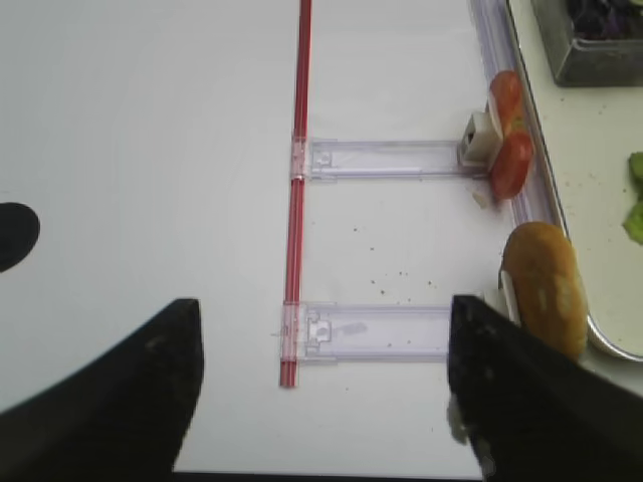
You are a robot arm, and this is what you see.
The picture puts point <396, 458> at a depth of 0.290 m.
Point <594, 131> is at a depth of 0.397 m.
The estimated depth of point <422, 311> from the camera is 0.331 m.
